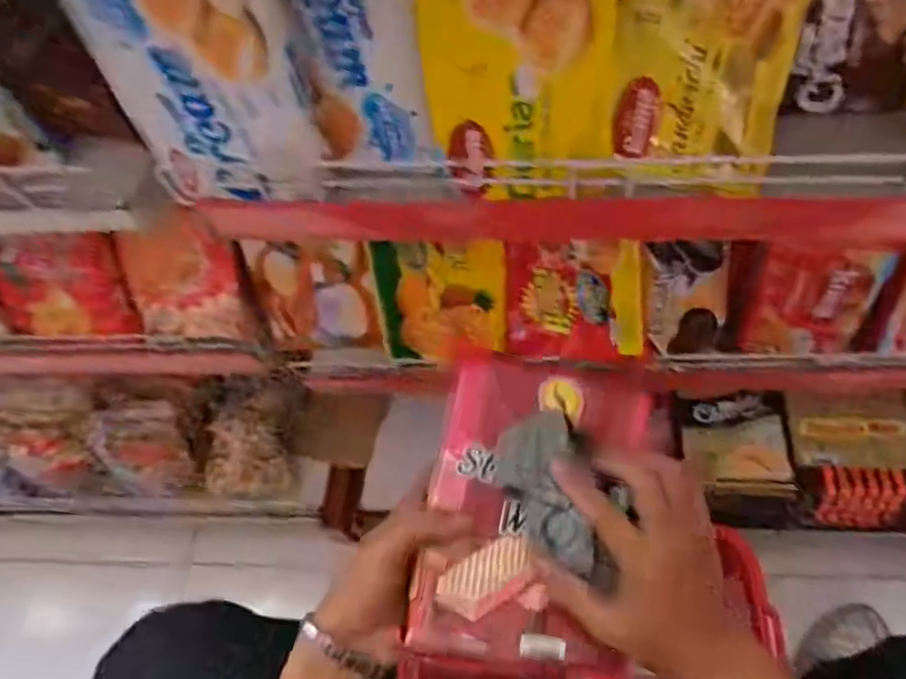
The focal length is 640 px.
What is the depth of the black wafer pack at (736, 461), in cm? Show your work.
Edge pixels: (738, 393), (738, 527)
Actual span ≈ 17.0 cm
Span in pixels = 527 − 393 = 134 px
Depth = focal length × actual span / span in pixels = 640 × 17.0 / 134 = 81.2 cm
